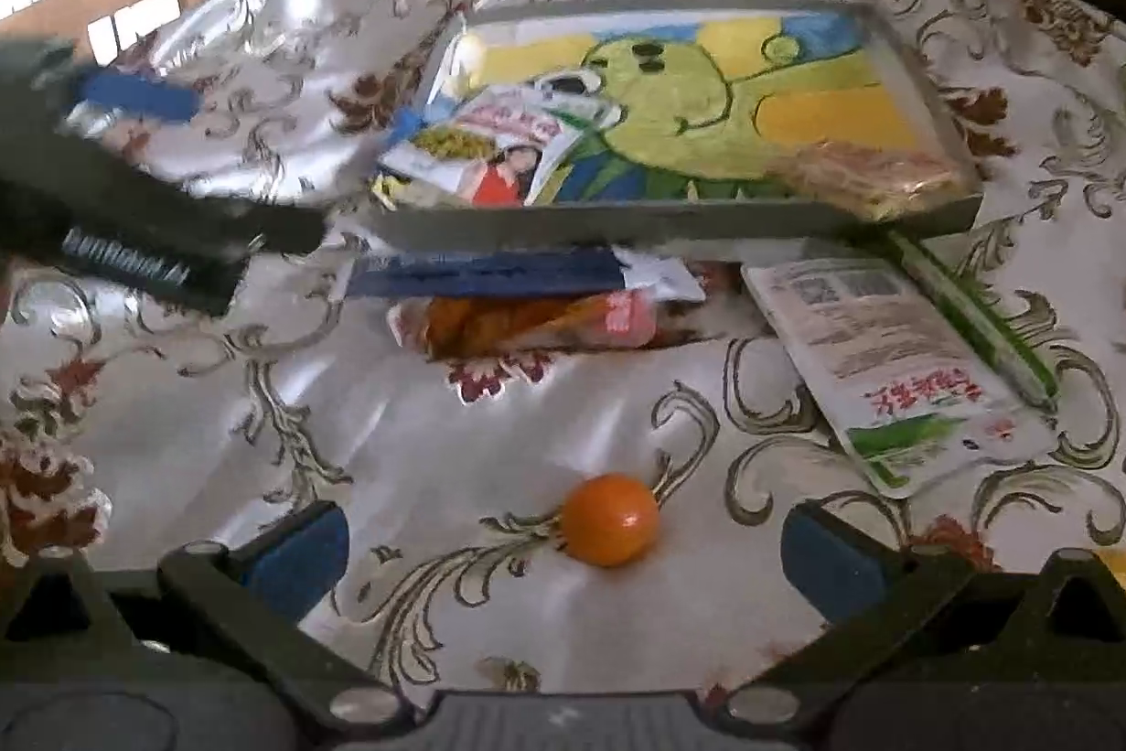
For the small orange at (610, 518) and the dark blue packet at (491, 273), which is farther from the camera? The dark blue packet sits farther back.
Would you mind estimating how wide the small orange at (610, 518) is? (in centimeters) About 3.7 centimeters across.
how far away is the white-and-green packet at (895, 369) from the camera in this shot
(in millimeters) Maybe 279 millimeters.
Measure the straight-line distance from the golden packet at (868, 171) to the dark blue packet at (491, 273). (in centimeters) Approximately 20.2 centimeters.
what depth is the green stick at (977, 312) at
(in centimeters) About 29.2 centimeters.
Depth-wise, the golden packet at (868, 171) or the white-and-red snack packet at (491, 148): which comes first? That would be the golden packet.
